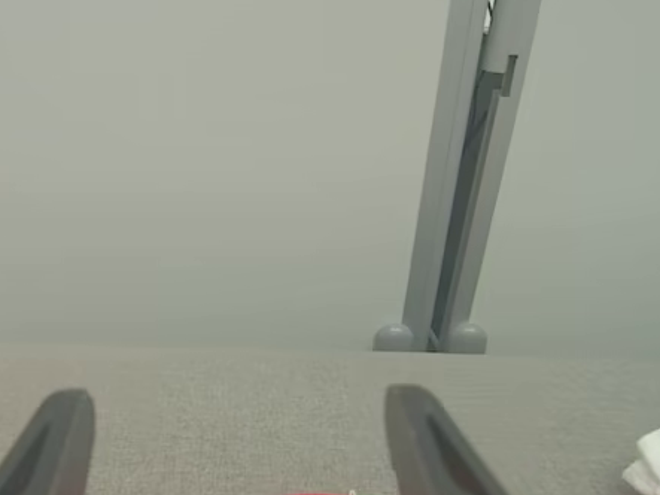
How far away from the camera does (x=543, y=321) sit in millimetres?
769

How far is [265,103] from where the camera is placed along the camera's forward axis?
0.66 meters

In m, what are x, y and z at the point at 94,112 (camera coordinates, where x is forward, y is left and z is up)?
(0.653, 0.209, 0.119)

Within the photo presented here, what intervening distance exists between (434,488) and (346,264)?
2.112 feet

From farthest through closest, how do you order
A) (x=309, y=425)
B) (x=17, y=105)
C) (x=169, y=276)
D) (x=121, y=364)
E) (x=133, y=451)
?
(x=169, y=276) > (x=17, y=105) > (x=121, y=364) > (x=309, y=425) > (x=133, y=451)

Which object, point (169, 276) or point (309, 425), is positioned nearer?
point (309, 425)

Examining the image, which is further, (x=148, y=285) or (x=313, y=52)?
(x=148, y=285)

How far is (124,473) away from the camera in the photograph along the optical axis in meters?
0.32

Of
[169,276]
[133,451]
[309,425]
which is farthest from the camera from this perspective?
[169,276]

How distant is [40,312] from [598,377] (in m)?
0.54

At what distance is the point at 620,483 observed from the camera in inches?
13.30

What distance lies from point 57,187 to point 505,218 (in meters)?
0.42

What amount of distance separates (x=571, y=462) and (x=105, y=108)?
49.0 cm

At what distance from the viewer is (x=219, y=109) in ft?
2.16

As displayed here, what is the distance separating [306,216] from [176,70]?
0.17 metres

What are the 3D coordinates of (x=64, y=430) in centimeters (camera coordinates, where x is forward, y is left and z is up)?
(8.9, 3.4, -2.3)

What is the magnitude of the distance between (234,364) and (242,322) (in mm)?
315

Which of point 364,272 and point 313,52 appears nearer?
point 313,52

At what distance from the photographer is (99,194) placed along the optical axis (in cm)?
68.2

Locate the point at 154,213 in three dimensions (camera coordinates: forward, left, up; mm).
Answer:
(692, 167, 31)

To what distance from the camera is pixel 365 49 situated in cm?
65.1

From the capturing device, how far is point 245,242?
2.326 feet

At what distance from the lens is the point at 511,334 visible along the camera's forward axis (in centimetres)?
77.5
